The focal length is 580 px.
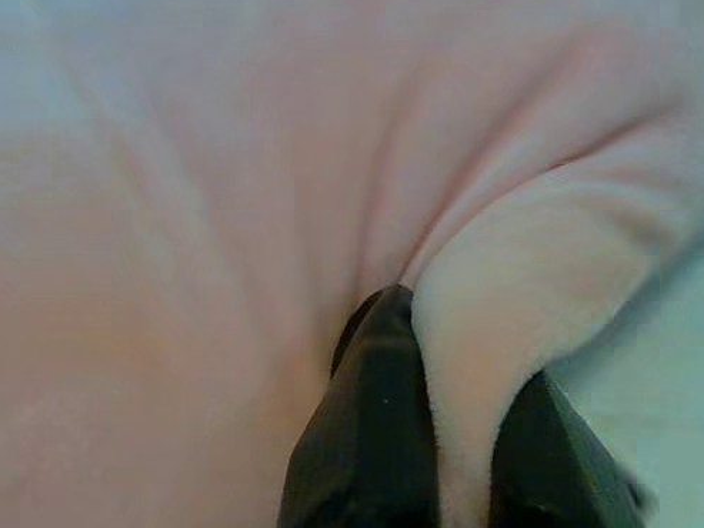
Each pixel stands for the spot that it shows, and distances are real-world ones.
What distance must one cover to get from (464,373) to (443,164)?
5.3cm

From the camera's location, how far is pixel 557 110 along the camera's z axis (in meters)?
0.111

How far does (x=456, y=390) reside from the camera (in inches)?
2.58

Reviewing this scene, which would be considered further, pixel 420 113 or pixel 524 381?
pixel 420 113

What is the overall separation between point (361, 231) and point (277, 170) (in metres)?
0.020

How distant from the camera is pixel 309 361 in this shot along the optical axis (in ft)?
0.300

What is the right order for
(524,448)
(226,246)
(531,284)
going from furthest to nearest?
(226,246), (531,284), (524,448)

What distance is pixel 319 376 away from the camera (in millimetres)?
90

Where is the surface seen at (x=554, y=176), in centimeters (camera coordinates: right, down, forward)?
(3.8, -1.6, 10.6)

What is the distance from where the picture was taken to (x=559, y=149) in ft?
0.358

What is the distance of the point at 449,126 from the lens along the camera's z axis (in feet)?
0.365

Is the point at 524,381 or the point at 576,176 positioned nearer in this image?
the point at 524,381

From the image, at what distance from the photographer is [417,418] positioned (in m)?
0.062

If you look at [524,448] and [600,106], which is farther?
[600,106]

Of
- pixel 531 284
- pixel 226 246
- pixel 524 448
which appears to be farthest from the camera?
pixel 226 246

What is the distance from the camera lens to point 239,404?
0.283ft

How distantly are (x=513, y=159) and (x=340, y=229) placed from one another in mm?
35

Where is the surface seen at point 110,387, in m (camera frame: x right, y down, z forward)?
(-0.034, 0.018, 0.085)

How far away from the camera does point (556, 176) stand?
10.6cm

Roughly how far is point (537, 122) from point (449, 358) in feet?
0.204

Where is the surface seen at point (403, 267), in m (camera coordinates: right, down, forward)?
(0.009, 0.001, 0.099)

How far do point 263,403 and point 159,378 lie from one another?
1.6cm
